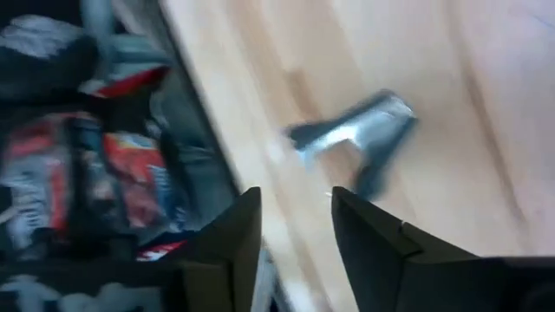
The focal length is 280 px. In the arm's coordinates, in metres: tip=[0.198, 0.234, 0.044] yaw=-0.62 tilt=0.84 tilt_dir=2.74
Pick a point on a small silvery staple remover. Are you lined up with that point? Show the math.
Small silvery staple remover: pixel (355, 138)
Where the gripper would land, going straight down: (367, 162)
Gap right in the picture: about -0.005 m
Gap up in the picture: about 0.012 m
Picture right, in the arm's axes = (cos(yaw), sin(yaw)) = (cos(-0.62), sin(-0.62)) = (0.814, -0.581)
Picture up, in the arm's axes = (-sin(yaw), cos(yaw)) = (0.581, 0.814)
Move = gap right * picture right + gap up * picture up = -0.005 * (0.814, -0.581) + 0.012 * (0.581, 0.814) = (0.003, 0.013) m
Target = tip + move = (0.198, 0.234) + (0.003, 0.013) = (0.201, 0.247) m
Length of the move = sqrt(0.003^2 + 0.013^2) = 0.013 m
Lined up (within 0.02 m)? 0.013 < 0.02, so yes
